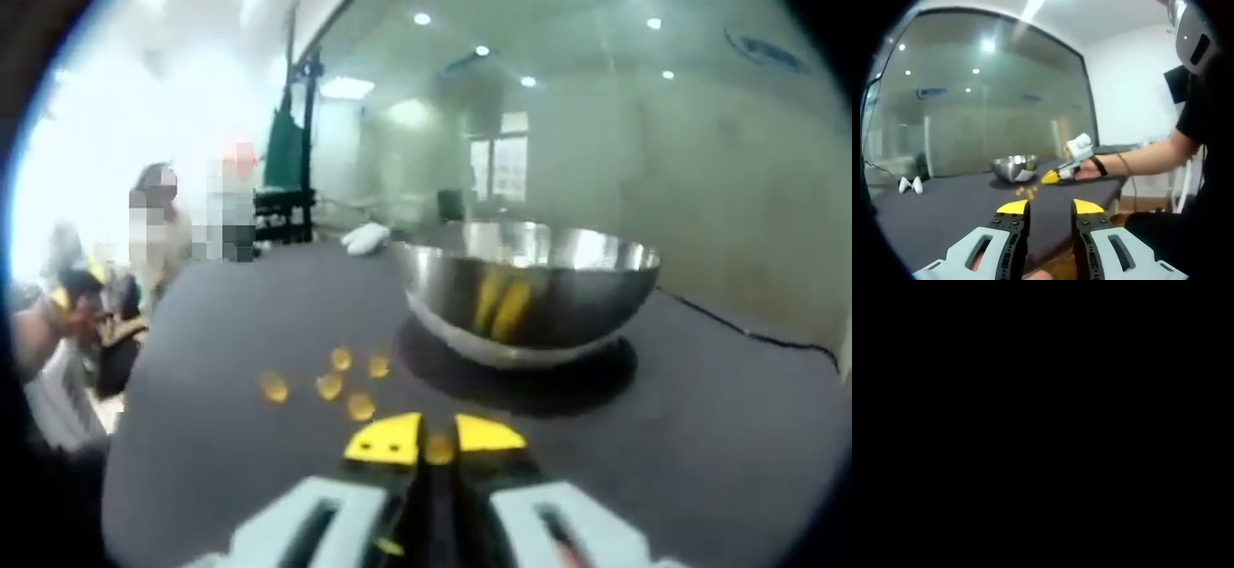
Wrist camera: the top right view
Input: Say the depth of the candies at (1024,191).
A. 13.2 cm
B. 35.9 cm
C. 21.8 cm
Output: B
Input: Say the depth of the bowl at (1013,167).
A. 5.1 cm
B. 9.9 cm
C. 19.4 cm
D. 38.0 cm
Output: D
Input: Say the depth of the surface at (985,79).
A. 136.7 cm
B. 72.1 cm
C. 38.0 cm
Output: B
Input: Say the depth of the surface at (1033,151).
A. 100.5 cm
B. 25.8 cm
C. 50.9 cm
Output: A
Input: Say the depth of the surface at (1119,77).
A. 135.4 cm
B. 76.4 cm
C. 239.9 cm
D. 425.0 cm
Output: A
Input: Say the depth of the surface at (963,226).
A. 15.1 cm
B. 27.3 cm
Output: A
